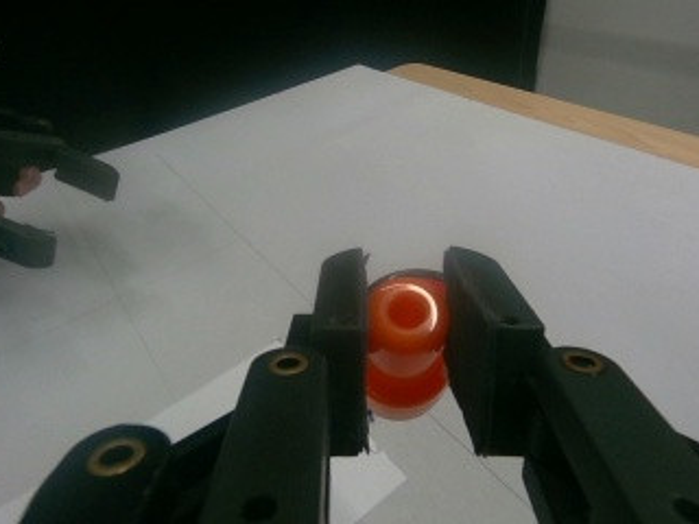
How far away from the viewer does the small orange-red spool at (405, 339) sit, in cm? ~9.2 cm
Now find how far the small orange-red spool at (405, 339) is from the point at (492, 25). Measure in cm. ~137.4 cm
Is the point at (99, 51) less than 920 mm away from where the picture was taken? yes
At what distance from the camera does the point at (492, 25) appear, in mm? ~1247 mm
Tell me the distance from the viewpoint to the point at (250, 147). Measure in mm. ~473 mm
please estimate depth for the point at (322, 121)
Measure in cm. ~50.3 cm
